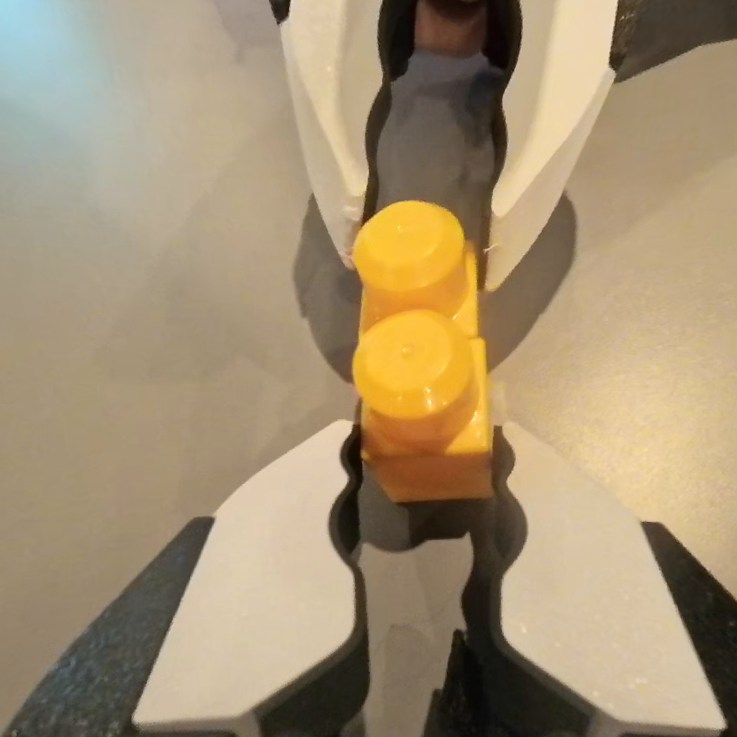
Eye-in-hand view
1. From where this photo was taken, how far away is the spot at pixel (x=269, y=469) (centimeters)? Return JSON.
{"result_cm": 10.8}
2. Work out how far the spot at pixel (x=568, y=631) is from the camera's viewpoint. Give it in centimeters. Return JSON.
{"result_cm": 6.5}
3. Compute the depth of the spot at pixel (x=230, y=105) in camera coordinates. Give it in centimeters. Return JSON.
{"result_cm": 27.4}
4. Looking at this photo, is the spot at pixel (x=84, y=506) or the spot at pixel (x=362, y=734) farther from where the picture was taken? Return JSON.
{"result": "spot at pixel (x=84, y=506)"}
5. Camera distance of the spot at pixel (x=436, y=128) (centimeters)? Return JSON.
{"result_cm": 23.5}
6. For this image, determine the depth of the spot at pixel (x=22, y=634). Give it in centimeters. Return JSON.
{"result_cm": 16.2}
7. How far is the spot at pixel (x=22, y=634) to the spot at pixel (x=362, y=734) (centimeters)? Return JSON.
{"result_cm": 11.3}
